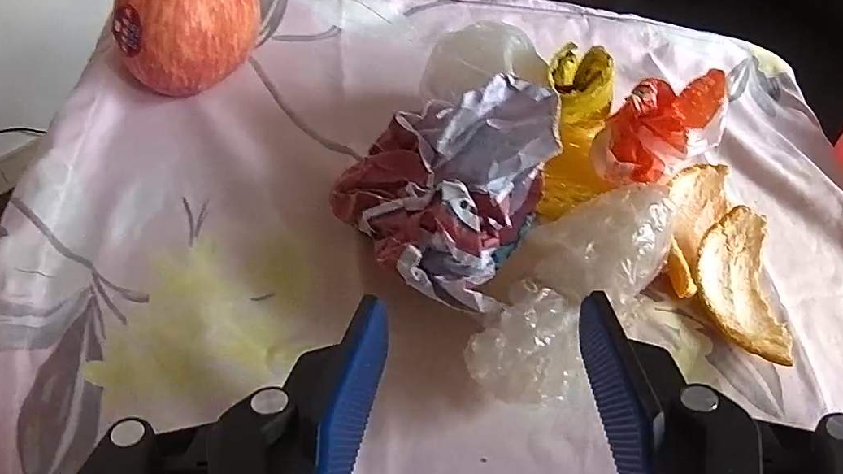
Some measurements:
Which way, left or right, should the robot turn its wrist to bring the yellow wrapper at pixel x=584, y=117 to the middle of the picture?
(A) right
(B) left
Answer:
(A) right
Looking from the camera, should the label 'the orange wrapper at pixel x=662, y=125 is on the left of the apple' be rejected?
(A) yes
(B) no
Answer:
(A) yes
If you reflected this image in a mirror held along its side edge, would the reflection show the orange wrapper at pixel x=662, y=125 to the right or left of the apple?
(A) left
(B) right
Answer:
(A) left
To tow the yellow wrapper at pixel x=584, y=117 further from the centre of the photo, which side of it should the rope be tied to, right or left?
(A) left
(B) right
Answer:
(B) right
